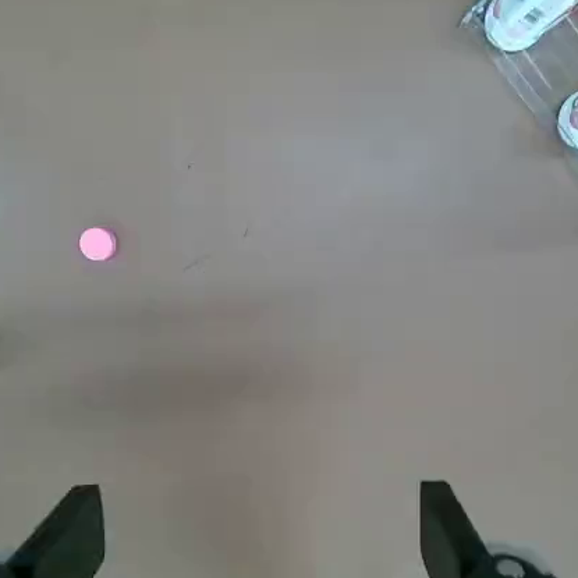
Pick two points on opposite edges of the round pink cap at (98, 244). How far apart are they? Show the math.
Real size ~ 4.3 cm
Edge pixels: (80, 244), (116, 244)
Size in the image = 116 - 80 = 36 px
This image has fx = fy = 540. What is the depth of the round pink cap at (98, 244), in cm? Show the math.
Depth = focal length * real size / size in the image = 540 * 4.3 / 36 = 64.5 cm
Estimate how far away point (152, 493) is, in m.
0.686
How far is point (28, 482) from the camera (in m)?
0.686
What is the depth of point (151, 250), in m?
0.643
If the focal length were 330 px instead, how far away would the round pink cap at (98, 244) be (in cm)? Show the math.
Depth = focal length * real size / size in the image = 330 * 4.3 / 36 = 39.4 cm
